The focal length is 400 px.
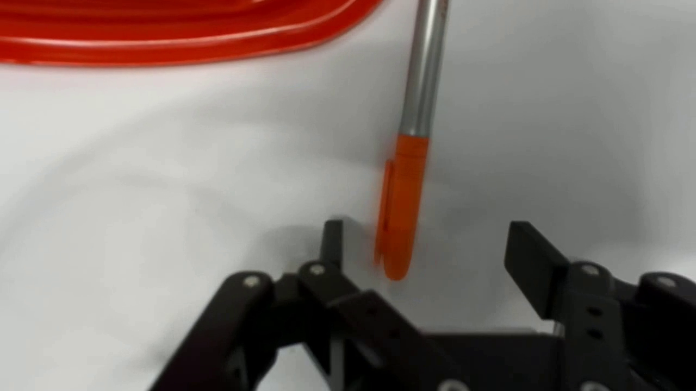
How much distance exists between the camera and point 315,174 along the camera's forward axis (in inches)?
6.17

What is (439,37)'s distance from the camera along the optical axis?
145 mm

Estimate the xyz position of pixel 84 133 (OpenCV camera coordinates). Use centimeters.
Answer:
(-9.2, -2.2, 13.8)

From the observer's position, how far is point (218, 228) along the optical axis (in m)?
0.158

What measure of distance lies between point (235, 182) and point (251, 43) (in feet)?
0.166

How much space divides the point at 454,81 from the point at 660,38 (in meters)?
0.088

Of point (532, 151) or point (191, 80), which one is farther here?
point (532, 151)

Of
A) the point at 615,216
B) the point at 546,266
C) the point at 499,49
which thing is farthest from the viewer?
the point at 615,216

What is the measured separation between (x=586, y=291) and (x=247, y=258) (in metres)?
0.120

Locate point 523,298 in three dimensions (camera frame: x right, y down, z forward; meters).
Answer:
(0.084, 0.050, 0.196)

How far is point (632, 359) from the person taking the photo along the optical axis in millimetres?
117

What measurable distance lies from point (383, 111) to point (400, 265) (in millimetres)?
66

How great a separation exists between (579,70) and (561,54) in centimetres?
1.1

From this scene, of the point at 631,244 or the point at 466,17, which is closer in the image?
the point at 466,17

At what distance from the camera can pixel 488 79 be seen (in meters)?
0.156

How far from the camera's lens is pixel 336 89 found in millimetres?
147

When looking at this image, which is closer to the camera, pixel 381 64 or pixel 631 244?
pixel 381 64

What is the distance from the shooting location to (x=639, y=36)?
6.32 inches

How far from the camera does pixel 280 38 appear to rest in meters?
0.134

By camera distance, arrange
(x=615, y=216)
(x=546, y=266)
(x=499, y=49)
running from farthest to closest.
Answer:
(x=615, y=216)
(x=499, y=49)
(x=546, y=266)

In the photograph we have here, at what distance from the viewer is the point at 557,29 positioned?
0.154 meters

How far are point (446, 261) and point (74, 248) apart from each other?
150 millimetres

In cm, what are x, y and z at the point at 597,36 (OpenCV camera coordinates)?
(9.7, -6.3, 15.7)
